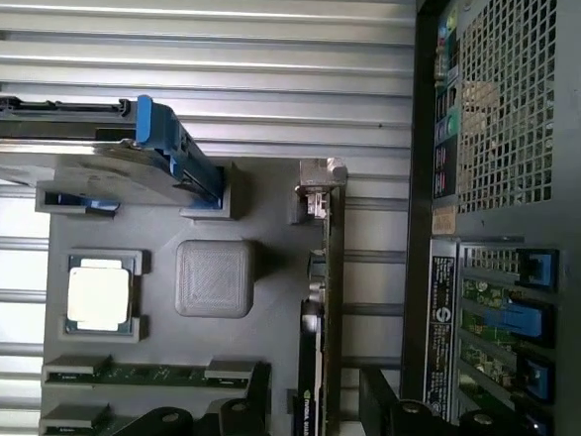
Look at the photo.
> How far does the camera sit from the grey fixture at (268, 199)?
28.5 cm
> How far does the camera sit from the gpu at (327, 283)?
20.8 cm
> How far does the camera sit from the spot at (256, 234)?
28.3 cm
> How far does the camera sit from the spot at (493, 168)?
19.6 cm
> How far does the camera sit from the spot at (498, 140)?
19.1 cm
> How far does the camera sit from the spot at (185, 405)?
26.9 cm
